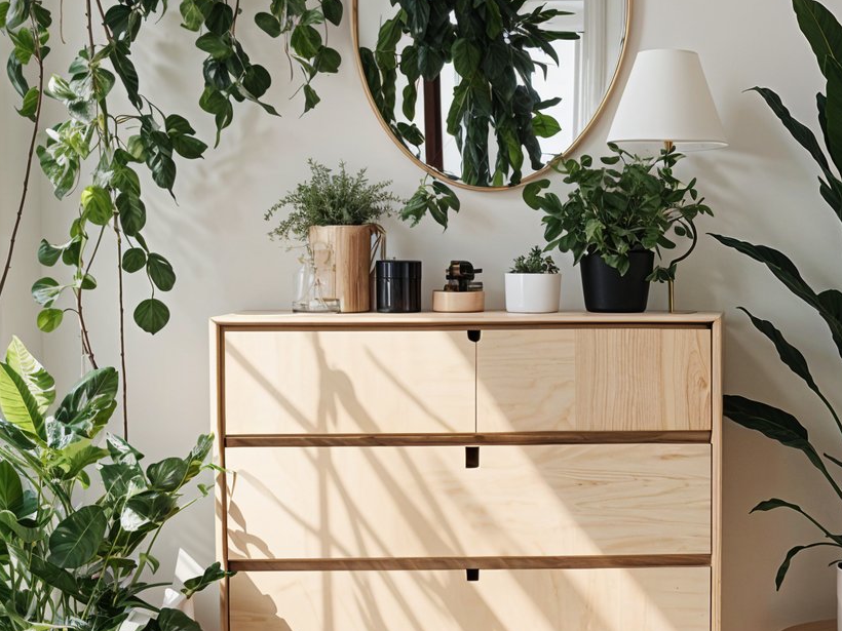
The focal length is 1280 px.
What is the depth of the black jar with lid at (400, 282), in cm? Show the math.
Opposite edges: (396, 258), (396, 313)
Real size ≈ 11.2 cm
Size in pixels = 313 − 258 = 55 px
Distance = focal length × real size ÷ size in pixels = 1280 × 11.2 ÷ 55 = 260.7 cm
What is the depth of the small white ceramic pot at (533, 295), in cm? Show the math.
Opposite edges: (504, 293), (560, 293)
Real size ≈ 11.5 cm
Size in pixels = 560 − 504 = 56 px
Distance = focal length × real size ÷ size in pixels = 1280 × 11.5 ÷ 56 = 262.9 cm
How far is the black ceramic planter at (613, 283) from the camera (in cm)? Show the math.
Opposite edges: (580, 270), (652, 270)
Real size ≈ 14.9 cm
Size in pixels = 652 − 580 = 72 px
Distance = focal length × real size ÷ size in pixels = 1280 × 14.9 ÷ 72 = 264.9 cm
